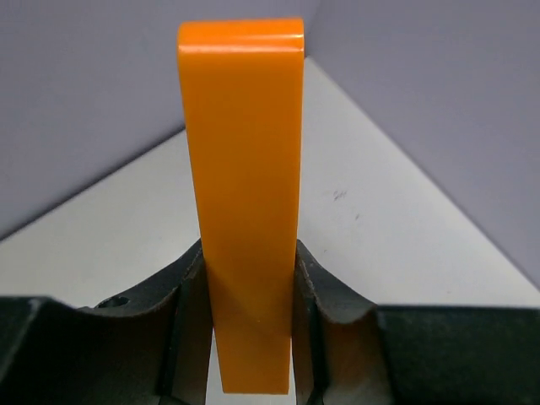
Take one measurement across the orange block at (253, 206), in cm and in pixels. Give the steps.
True size: about 3.0 cm
Opposite edges: (197, 206), (298, 206)
Size in pixels = 298 - 197 = 101 px
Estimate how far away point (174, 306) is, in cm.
7.6
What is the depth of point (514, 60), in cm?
41.4
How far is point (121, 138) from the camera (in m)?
0.46
